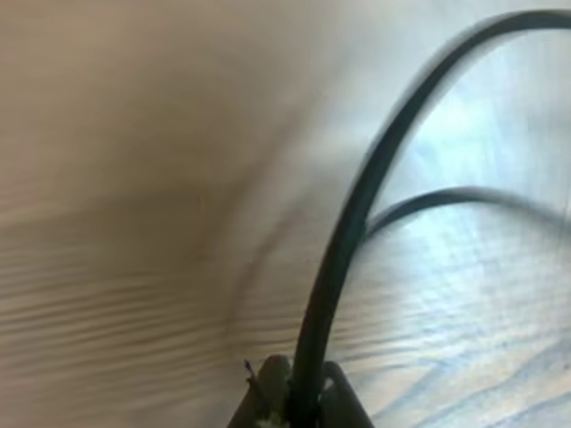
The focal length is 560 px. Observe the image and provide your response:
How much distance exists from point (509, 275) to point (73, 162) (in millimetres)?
156

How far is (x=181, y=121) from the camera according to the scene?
191 mm

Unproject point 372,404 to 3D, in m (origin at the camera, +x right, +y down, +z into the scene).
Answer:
(0.031, 0.068, 0.203)

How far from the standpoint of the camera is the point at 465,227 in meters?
0.189

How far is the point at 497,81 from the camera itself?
0.180m

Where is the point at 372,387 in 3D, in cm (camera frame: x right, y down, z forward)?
(3.1, 6.2, 20.1)

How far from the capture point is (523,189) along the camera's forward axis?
0.607 ft

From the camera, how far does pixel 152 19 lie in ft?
0.610

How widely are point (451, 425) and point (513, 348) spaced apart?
0.118ft

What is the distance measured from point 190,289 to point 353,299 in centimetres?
5.8

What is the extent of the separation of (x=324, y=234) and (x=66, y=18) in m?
0.114

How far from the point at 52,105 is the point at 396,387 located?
0.156 metres

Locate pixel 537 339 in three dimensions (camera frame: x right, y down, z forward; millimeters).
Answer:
(88, 44, 193)

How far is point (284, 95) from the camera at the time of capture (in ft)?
0.612

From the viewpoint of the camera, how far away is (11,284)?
0.677 ft

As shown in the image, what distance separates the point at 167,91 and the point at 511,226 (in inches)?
4.94

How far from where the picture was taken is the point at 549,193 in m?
0.185

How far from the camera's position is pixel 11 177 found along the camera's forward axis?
19.9cm
